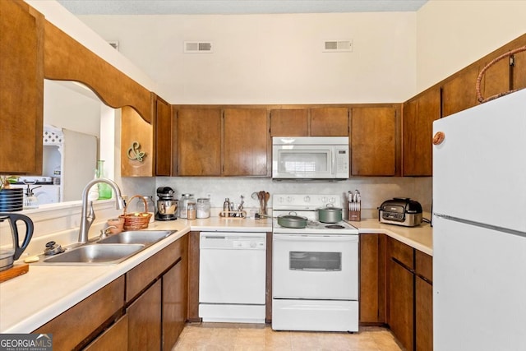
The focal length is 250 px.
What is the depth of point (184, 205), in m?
2.829
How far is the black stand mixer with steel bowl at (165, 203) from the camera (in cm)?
267.2
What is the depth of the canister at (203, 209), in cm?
279.9
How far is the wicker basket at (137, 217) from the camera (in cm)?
213.5
